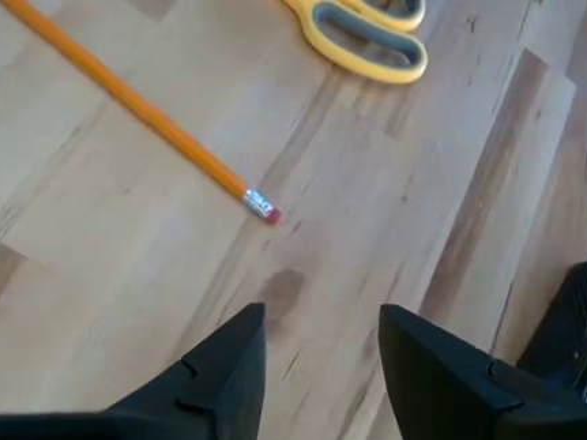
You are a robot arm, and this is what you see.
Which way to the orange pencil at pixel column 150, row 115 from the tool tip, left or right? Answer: left
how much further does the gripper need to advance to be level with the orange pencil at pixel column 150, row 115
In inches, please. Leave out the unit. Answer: 4.4
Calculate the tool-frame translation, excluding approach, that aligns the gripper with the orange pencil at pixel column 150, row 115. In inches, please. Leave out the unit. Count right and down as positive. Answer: (-2.9, -1.6)
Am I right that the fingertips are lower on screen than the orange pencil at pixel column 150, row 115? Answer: yes
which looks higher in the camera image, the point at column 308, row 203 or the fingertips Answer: the point at column 308, row 203
